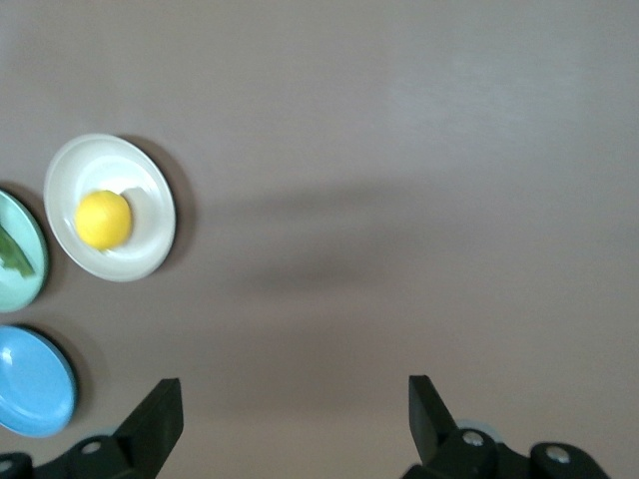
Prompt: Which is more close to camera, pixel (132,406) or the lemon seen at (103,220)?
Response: lemon seen at (103,220)

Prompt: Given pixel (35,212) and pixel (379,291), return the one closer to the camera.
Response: pixel (379,291)

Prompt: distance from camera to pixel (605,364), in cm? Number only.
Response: 45.8

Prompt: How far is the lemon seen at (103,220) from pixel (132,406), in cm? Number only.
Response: 32.8

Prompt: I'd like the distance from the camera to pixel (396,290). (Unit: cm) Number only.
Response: 48.9

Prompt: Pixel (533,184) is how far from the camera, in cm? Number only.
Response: 42.9

